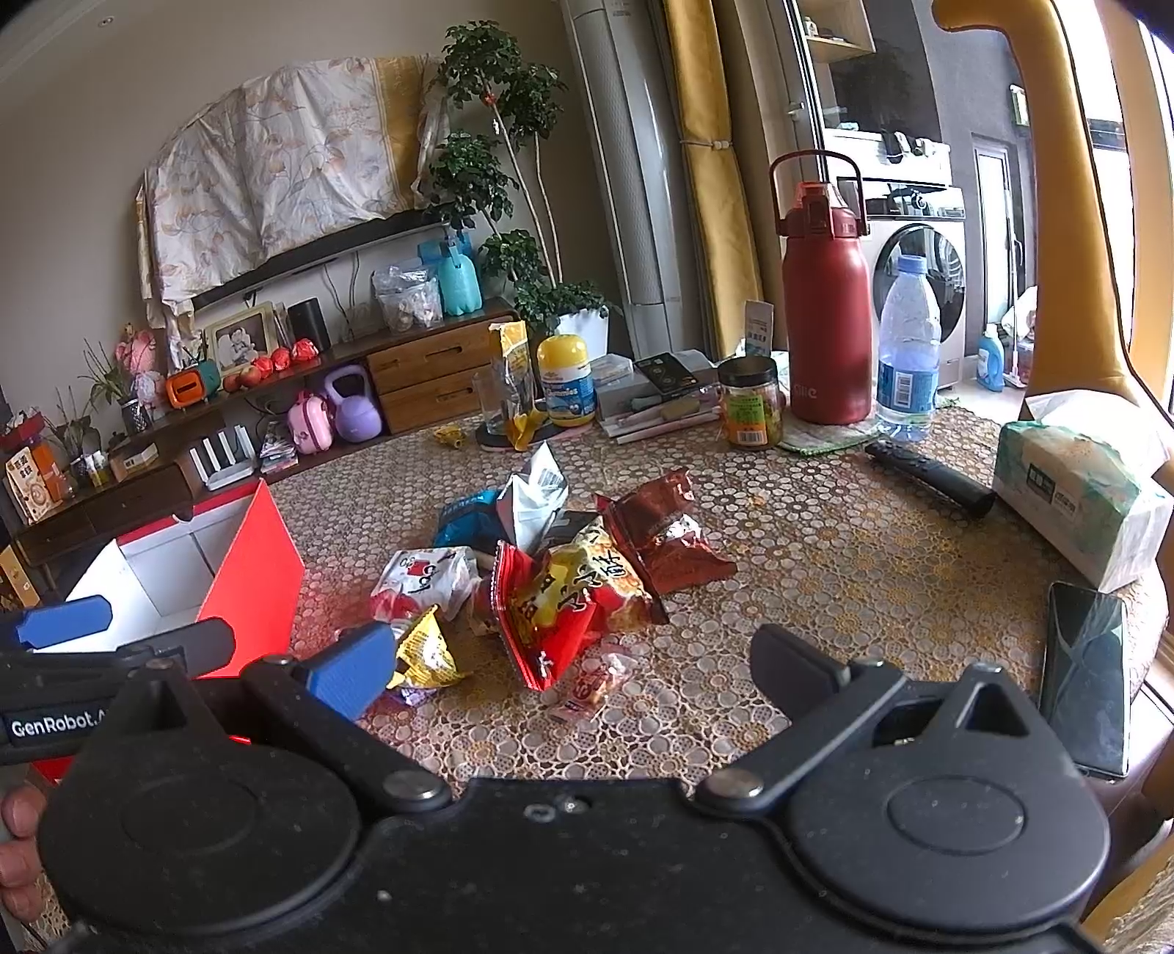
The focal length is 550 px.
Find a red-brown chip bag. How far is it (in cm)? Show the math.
Pixel: (654, 525)
Edges: (639, 486), (692, 586)
Apparent span = sqrt((692 - 639)**2 + (586 - 486)**2) = 113 px
Physical span ~ 7.8 cm
Distance = focal length * physical span / apparent span = 550 * 7.8 / 113 = 38.0 cm
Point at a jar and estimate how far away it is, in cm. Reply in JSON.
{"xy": [752, 395], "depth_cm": 50.1}
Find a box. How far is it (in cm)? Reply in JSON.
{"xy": [230, 564], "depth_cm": 31.9}
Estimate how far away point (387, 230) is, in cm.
164.7
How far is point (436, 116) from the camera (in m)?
1.458
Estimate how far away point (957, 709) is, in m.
0.064
